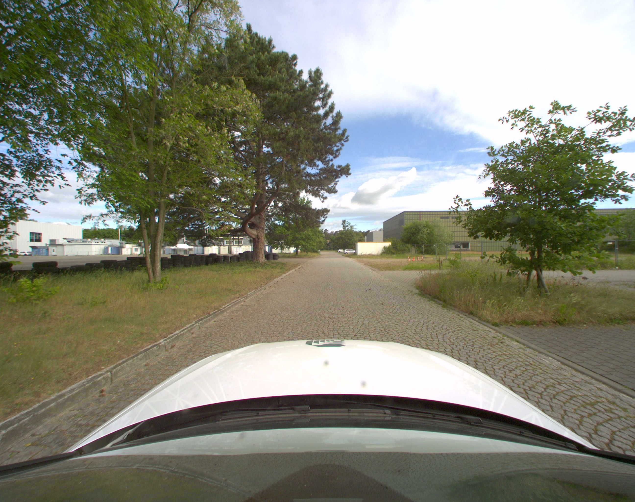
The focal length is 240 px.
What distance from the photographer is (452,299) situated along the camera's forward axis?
667 cm

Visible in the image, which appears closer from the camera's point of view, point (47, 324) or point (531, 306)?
point (47, 324)

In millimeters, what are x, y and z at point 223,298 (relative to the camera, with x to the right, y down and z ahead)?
(-2792, 1385, 6758)

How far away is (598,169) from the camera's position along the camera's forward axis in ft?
17.1

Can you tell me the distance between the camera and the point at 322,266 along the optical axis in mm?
21995

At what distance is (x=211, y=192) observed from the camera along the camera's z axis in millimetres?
8061

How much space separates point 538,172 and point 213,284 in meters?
10.2

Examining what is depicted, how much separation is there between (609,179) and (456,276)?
5.23 meters

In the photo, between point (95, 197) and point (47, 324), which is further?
point (95, 197)

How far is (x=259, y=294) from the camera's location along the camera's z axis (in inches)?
343

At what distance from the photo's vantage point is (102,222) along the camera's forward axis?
740 centimetres

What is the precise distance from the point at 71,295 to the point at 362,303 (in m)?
7.71

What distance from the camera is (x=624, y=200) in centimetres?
597

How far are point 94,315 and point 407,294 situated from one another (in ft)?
27.0

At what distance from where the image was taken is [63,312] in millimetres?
4923

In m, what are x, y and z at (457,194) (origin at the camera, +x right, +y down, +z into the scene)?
(4.05, -1.61, 7.11)

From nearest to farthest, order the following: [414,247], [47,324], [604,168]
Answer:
[47,324] → [604,168] → [414,247]

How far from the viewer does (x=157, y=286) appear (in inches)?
284

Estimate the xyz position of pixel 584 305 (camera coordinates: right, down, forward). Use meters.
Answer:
(5.62, 1.18, 5.08)

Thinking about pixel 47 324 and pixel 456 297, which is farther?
pixel 456 297

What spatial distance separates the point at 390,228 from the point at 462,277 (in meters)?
62.8

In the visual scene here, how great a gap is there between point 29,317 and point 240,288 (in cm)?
482

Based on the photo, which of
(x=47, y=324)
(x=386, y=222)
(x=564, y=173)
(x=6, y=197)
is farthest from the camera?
(x=386, y=222)
